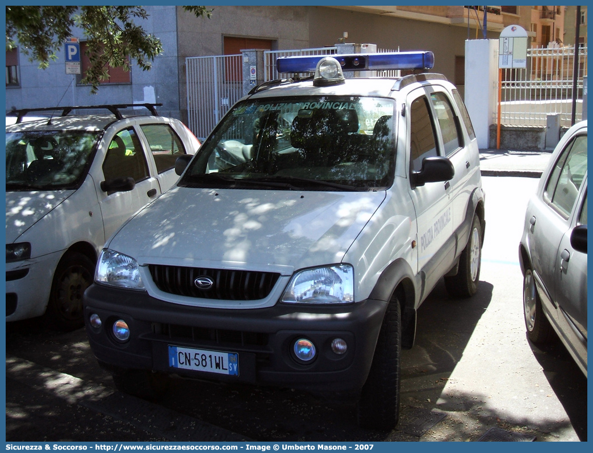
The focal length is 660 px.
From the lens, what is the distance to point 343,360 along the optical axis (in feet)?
10.5

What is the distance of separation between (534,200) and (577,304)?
4.95ft

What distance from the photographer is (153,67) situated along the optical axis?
61.4 ft

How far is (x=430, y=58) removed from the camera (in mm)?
5082

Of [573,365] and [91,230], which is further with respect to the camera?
[91,230]

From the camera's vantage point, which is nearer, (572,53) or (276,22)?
(572,53)

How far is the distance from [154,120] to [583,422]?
4.62m

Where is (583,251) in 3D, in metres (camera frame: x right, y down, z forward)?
(1.41, 0.12, 3.26)

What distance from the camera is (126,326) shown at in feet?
11.6

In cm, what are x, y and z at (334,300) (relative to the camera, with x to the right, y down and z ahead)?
(19, 36, 326)

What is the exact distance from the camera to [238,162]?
14.9 feet

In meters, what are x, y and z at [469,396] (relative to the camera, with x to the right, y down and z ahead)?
(1.05, 1.03, 4.03)

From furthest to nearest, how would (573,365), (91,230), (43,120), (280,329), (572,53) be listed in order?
(572,53) → (43,120) → (91,230) → (573,365) → (280,329)

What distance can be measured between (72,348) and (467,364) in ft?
9.38

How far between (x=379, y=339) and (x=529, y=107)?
14488 mm

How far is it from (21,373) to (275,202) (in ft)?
7.03

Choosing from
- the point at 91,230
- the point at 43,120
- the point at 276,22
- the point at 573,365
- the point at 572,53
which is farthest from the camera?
the point at 276,22

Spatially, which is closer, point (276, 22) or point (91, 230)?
point (91, 230)

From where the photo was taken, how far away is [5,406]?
13.1 feet

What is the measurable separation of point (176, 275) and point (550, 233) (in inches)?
90.8

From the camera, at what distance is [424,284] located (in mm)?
4277

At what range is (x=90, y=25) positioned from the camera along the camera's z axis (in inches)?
306

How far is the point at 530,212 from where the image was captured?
481cm
